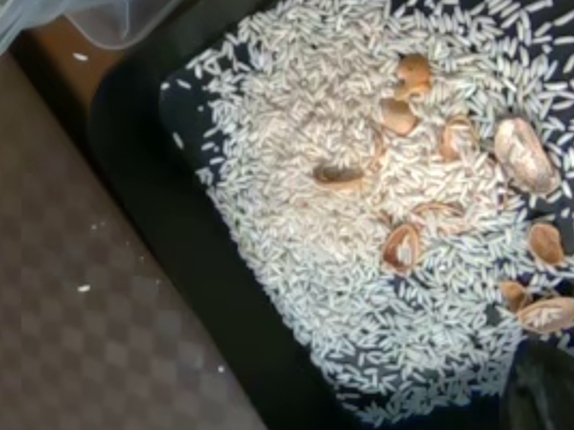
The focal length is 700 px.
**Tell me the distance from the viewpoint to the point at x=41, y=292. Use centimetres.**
About 33.2 centimetres.

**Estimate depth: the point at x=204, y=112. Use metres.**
I'd say 0.278 metres.

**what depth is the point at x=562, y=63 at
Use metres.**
The point at x=562, y=63 sits about 0.237 metres away.

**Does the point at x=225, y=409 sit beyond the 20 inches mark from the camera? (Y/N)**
N.

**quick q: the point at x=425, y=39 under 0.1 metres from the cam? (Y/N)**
N.

